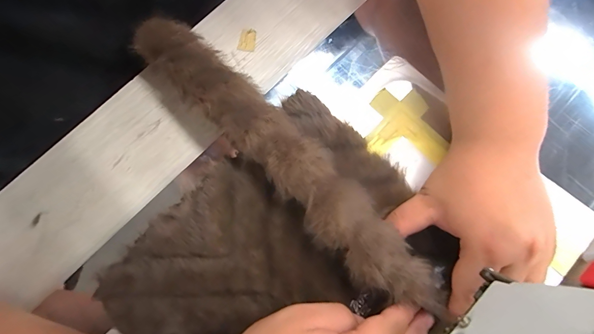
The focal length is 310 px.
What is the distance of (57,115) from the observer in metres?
0.280

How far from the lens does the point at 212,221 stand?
0.254 meters

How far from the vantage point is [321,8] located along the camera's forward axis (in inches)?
13.44

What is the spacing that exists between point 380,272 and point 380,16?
29.6cm

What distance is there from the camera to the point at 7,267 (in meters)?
0.272

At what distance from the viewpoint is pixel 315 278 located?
25.0 centimetres

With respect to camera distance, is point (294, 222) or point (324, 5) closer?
point (294, 222)

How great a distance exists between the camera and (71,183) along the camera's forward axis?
0.294 metres

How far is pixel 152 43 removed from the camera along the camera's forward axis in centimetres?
27.6

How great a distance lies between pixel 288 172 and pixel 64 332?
205 mm

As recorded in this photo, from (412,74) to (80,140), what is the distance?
1.092ft

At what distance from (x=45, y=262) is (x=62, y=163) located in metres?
0.092

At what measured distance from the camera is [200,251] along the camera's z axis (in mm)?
251

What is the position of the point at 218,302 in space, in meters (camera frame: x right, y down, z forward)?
(-0.064, 0.110, 0.246)

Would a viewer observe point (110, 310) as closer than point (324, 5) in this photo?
Yes

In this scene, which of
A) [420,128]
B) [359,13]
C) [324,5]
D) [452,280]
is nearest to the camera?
[452,280]

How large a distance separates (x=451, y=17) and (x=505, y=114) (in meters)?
0.095

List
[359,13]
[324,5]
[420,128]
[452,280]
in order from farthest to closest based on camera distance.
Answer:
[359,13] > [324,5] > [420,128] > [452,280]

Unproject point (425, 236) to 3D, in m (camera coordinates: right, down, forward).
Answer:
(0.108, 0.059, 0.256)

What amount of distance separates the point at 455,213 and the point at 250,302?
17.6 centimetres

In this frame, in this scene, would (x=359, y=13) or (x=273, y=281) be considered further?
(x=359, y=13)

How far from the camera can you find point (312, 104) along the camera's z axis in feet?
0.914

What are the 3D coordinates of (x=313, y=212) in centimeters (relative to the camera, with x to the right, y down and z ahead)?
(1.2, 3.3, 22.1)
